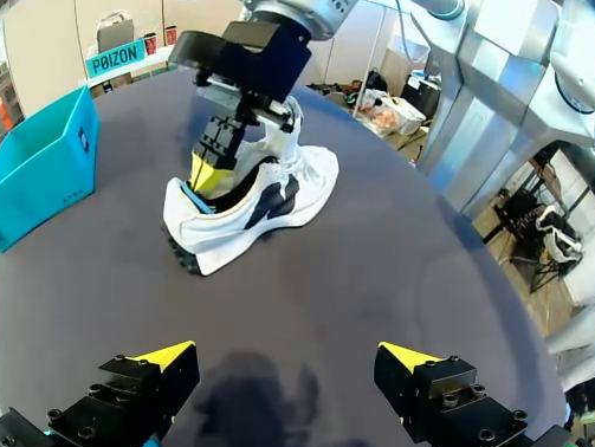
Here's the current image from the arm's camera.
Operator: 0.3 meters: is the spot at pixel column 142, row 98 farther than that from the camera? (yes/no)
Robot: Yes
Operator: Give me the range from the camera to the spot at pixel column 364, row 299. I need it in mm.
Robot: Roughly 312 millimeters
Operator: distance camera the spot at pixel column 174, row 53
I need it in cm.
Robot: Roughly 14.0 centimeters
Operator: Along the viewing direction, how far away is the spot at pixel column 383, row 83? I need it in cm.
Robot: Roughly 235.1 centimeters
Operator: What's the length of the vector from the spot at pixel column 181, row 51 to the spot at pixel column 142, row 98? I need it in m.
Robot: Roughly 0.692 meters
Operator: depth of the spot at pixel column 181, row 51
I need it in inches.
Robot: Roughly 5.3 inches
